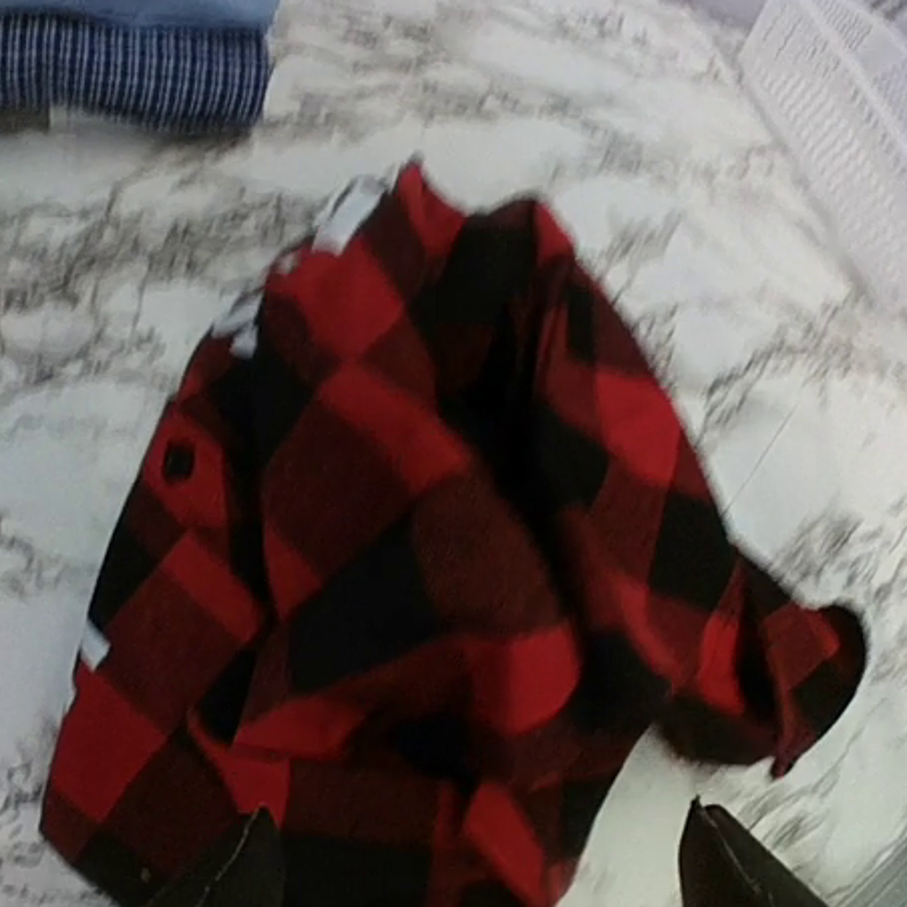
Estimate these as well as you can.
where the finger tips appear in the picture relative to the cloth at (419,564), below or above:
below
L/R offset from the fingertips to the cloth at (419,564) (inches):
left by 0.5
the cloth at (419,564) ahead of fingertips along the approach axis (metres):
0.066
